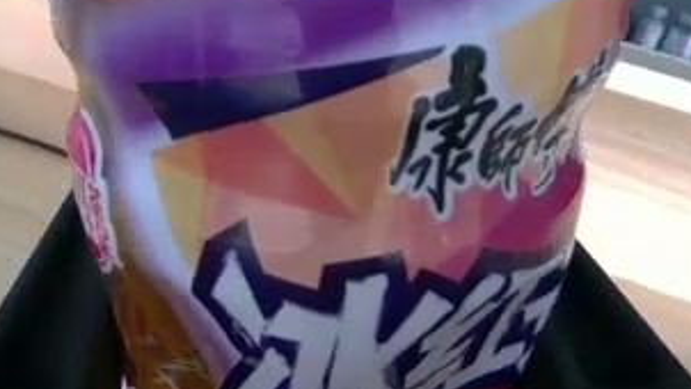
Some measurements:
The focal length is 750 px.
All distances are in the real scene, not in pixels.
* **pixel (360,259) ↔ pixel (396,85) distance:** 17 millimeters.
* **pixel (465,323) depth value:** 78 millimeters.
* **distance between pixel (234,220) and pixel (465,323):** 27 millimeters.
